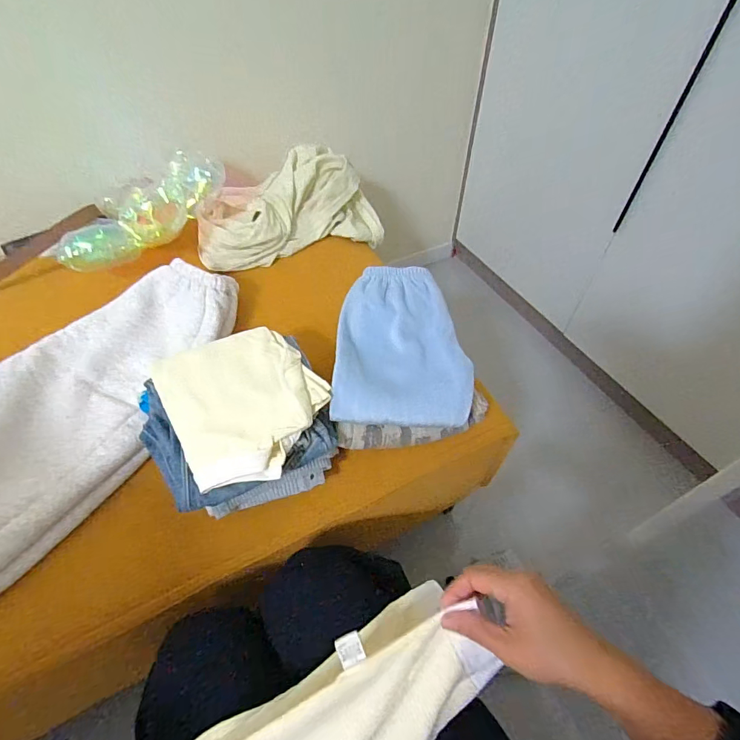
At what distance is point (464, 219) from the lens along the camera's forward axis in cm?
126.5

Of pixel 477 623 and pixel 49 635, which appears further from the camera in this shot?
pixel 49 635

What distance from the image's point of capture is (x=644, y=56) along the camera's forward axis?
0.72 m

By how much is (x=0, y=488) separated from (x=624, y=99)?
1.11 m

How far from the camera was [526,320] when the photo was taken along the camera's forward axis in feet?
3.94

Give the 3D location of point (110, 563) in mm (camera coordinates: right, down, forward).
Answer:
(-296, 221, 496)

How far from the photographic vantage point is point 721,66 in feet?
1.97

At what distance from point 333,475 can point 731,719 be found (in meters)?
0.41

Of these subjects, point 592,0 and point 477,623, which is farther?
point 592,0

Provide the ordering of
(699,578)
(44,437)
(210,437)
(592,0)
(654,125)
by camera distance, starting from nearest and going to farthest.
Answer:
(210,437), (44,437), (654,125), (592,0), (699,578)

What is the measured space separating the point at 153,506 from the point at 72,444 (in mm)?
119

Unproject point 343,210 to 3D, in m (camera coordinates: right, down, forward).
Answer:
(-0.050, -0.309, 0.829)

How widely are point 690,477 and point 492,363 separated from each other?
604 millimetres

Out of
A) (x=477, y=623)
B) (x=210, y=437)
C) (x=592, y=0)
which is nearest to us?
(x=477, y=623)

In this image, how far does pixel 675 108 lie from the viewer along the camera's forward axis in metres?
0.67

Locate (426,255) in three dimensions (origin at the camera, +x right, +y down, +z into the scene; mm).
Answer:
(190, -380, 1402)

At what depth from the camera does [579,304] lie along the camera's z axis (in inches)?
40.13

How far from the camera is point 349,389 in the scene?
502mm

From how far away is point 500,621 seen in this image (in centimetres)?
33.0

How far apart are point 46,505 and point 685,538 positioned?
4.040 feet

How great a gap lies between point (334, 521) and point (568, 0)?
3.480ft

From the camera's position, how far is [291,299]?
2.356 feet

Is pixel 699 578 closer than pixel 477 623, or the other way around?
pixel 477 623
